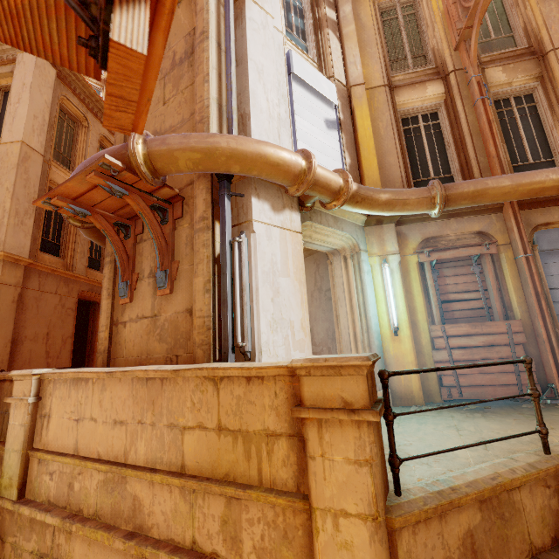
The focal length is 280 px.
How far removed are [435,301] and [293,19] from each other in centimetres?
800

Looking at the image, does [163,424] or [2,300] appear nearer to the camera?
[163,424]

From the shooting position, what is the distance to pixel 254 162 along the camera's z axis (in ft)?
12.8

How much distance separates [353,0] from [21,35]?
11.2m

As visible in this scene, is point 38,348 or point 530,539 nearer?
point 530,539

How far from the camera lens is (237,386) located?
2980 millimetres

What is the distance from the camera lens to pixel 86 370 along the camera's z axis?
4074mm

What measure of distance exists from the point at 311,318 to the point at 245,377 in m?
4.47

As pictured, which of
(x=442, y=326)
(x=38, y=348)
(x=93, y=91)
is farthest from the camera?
(x=93, y=91)

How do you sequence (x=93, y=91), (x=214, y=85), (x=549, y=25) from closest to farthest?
(x=214, y=85) < (x=549, y=25) < (x=93, y=91)

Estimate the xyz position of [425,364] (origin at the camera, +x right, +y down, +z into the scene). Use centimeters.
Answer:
(305, 178, 584)

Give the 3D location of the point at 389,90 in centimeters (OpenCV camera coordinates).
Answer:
(299, -512, 756)

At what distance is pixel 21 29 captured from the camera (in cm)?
60

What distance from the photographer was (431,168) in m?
7.20

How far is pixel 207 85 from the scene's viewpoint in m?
4.62

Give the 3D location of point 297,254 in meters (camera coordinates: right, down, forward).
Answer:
(0.29, -0.40, 4.54)

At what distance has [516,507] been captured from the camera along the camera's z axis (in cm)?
255

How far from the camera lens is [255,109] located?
4840 millimetres

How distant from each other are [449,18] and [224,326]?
32.3 feet

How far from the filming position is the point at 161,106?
5434 millimetres

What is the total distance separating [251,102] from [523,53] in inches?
302

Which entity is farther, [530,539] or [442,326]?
[442,326]

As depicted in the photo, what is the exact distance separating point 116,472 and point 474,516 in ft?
12.6
